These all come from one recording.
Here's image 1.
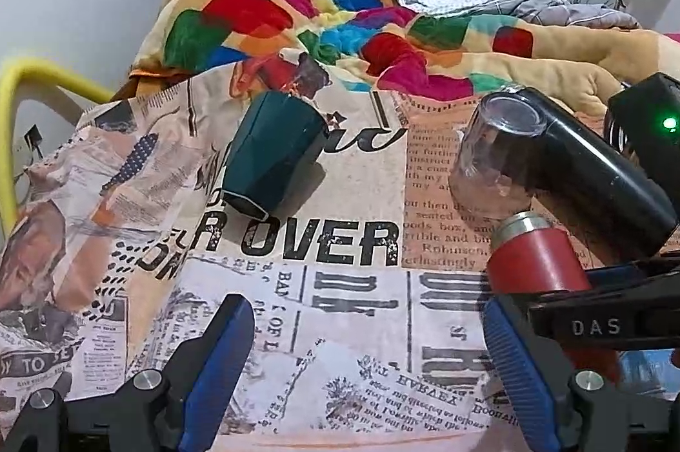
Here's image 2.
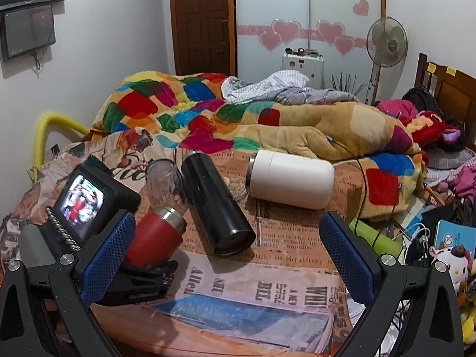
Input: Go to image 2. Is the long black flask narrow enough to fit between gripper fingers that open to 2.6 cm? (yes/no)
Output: No.
